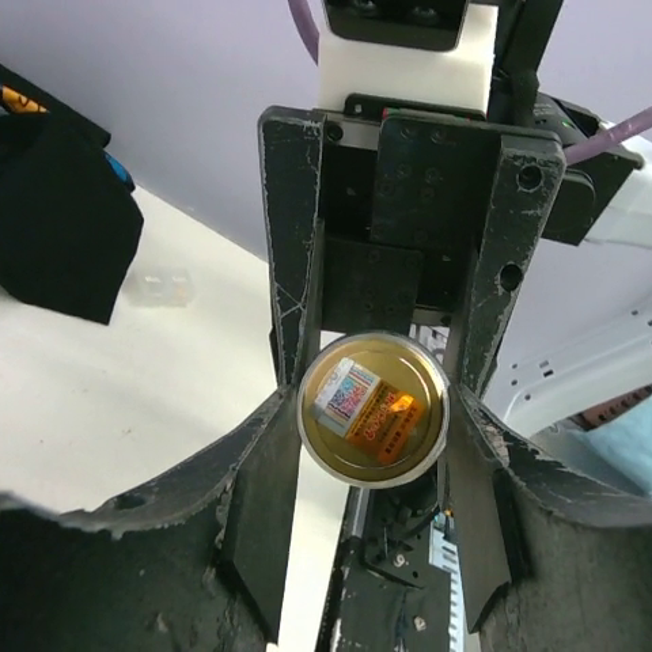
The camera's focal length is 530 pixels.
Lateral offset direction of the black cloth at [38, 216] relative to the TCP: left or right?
Left
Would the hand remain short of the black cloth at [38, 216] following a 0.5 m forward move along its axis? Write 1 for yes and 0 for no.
0
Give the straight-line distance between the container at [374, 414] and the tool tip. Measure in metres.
0.014 m
